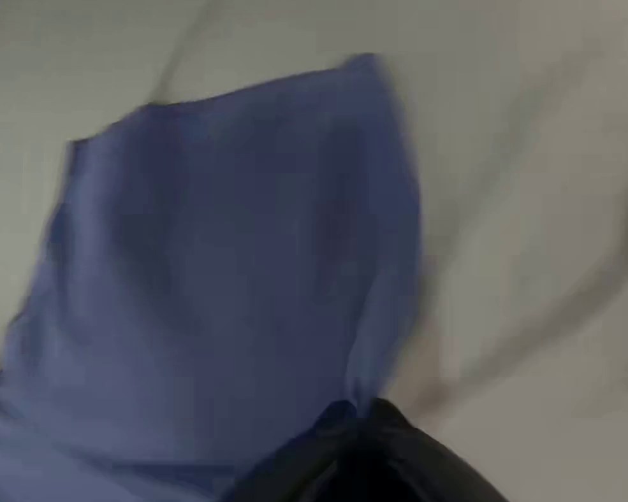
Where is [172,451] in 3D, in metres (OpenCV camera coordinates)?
(-0.052, 0.071, 0.111)

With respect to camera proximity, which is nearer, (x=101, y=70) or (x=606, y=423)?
(x=606, y=423)

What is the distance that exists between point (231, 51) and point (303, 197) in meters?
0.092

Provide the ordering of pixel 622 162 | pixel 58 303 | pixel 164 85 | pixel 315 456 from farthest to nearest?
1. pixel 164 85
2. pixel 58 303
3. pixel 622 162
4. pixel 315 456

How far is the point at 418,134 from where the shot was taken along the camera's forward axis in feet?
0.417

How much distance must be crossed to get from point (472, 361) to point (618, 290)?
0.062 m

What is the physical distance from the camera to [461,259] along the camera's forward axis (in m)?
0.111

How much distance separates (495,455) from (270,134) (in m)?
0.141

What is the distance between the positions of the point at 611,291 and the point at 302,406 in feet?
0.373

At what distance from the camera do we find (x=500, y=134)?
0.397ft

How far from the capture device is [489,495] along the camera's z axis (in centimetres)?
5.7

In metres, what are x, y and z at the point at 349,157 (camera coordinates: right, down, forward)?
(0.013, -0.035, 0.130)

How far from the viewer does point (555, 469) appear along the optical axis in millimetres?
85

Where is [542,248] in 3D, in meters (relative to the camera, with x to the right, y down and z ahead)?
(0.077, -0.001, 0.106)

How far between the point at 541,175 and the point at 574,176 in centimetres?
1.5

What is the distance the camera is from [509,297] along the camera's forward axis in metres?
0.104

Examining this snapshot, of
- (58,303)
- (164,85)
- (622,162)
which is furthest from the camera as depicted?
(164,85)

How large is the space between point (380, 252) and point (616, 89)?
14.1 centimetres

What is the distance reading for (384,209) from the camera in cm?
12.2

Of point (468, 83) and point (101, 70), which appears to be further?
point (101, 70)

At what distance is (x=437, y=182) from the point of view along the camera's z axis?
120 mm

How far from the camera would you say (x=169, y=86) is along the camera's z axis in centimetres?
15.9
